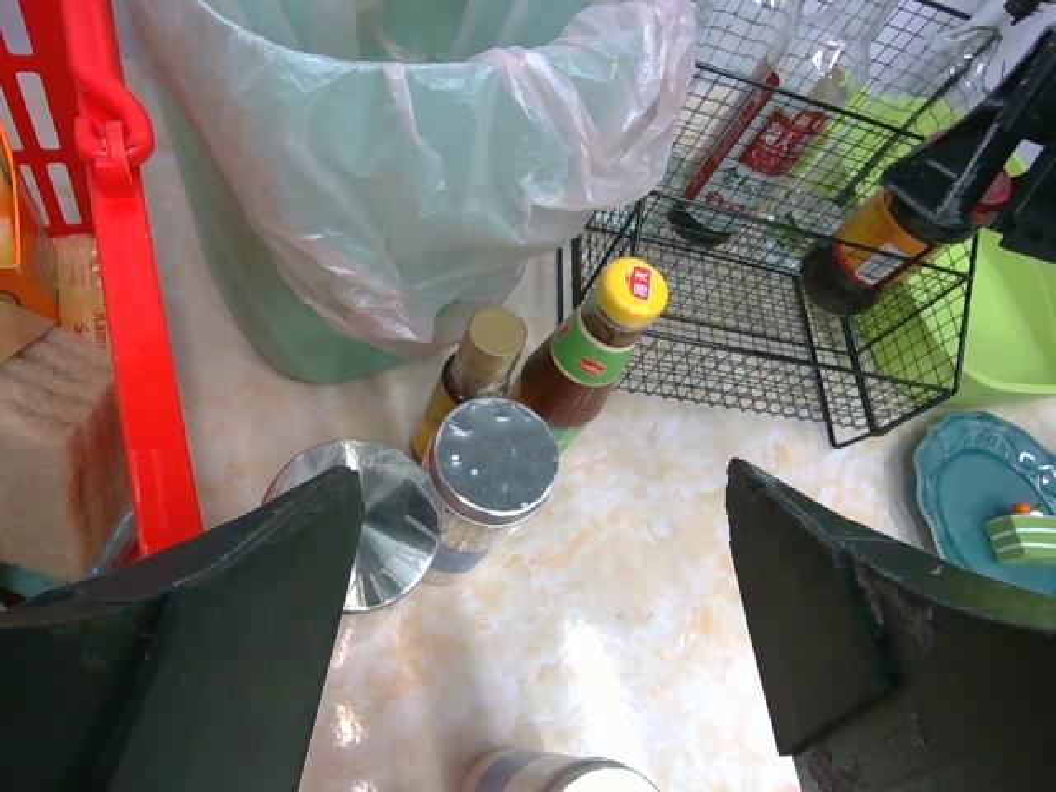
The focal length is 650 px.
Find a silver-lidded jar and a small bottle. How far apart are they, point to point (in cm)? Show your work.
Silver-lidded jar: pixel (492, 454), depth ≈ 28.2 cm
Small bottle: pixel (570, 375), depth ≈ 33.7 cm
Offset across the image ≈ 5.2 cm
Depth offset = 33.7 - 28.2 = 5.5 cm
Total distance = √(offset across the image² + depth offset²) = √(5.2² + 5.5²) = 7.6 cm
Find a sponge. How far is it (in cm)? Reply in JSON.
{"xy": [63, 479], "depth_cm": 23.1}
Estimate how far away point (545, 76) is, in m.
0.233
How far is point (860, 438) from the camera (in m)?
0.524
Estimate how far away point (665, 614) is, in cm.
43.2
